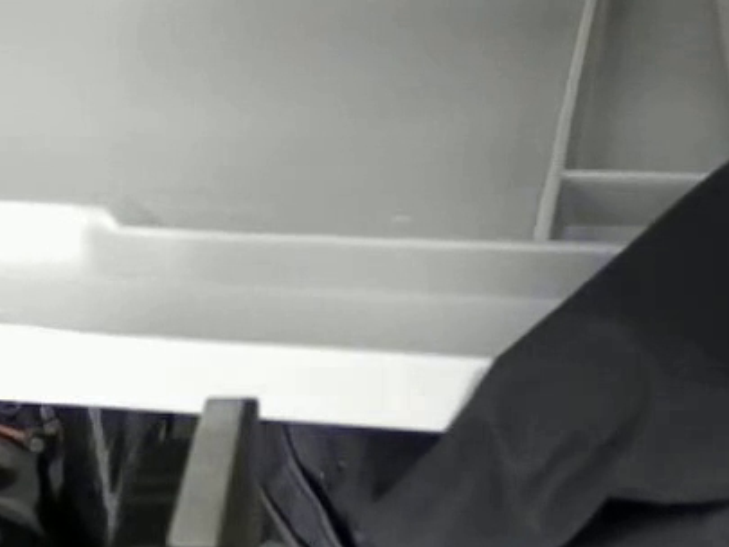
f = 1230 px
Report the depth difference of the point at (513, 2) with respect to the point at (175, 369). Use cm. approximately 20.8 centimetres
What's the distance to the point at (666, 63) from the camera position? Use cm. approximately 33.9 centimetres
Depth of the point at (414, 355) from the viewer? Use cm. approximately 19.1 centimetres
What is the distance between the point at (213, 357) and the point at (708, 321), measured point to point? Use cm. approximately 7.7 centimetres
how far is the point at (513, 2) from the point at (425, 303) in real life
Use cm. approximately 22.4 centimetres
How far would I have to move to get from the point at (666, 63) to the point at (414, 355) in a straight line? Use cm. approximately 18.0 centimetres
So how far away from us is the point at (213, 357) in this picture? Use cm. approximately 19.8 centimetres
Could you estimate how far the point at (708, 321) is from the camera? Use cm. approximately 18.5 centimetres
